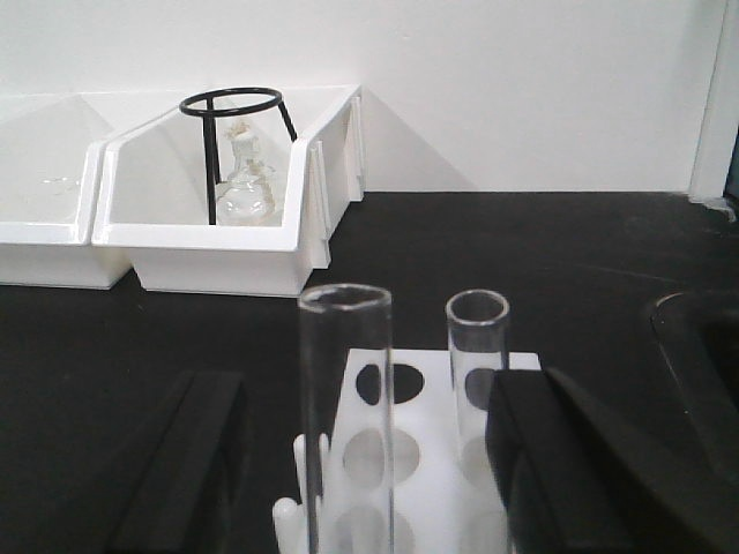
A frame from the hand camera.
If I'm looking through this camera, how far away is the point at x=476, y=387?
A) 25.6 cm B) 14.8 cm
B
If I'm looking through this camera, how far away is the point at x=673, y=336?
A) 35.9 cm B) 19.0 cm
A
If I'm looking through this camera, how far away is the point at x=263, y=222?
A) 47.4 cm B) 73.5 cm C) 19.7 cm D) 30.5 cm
A
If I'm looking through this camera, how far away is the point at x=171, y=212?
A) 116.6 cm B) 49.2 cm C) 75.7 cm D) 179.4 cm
B
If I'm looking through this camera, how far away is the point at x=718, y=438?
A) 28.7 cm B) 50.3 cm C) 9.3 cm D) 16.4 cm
A
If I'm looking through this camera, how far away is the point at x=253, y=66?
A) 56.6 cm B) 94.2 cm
A
